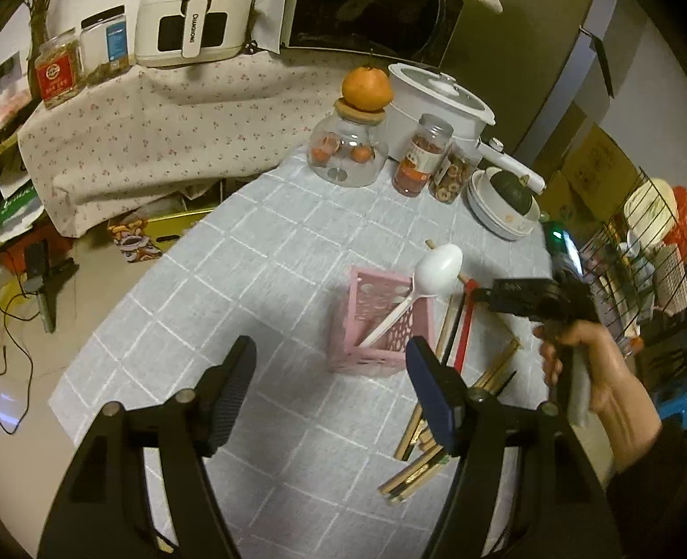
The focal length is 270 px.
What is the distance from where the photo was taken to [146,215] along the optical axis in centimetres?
44.5

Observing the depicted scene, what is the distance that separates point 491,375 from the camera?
12.59 inches

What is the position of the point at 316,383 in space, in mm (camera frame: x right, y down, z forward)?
(-27, 109, 270)

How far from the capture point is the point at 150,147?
39.5 cm

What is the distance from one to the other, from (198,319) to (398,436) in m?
0.25

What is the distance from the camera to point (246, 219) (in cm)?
35.5

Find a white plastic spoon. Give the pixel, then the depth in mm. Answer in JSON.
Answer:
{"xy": [424, 281], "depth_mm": 228}

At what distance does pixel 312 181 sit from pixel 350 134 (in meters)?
0.10

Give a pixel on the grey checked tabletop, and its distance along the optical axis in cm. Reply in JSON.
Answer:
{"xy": [253, 276], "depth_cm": 31.4}

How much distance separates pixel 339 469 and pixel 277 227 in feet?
1.01

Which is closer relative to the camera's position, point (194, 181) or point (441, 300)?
point (441, 300)

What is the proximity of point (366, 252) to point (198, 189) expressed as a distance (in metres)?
0.46

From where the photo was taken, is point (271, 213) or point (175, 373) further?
point (271, 213)

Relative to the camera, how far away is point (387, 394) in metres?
0.28

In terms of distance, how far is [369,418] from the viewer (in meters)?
0.26

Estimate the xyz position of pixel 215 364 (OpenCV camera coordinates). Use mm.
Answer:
(-131, 89, 251)

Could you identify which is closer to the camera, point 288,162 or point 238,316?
point 238,316

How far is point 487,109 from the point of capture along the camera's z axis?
1.391ft

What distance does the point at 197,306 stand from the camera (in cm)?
27.6
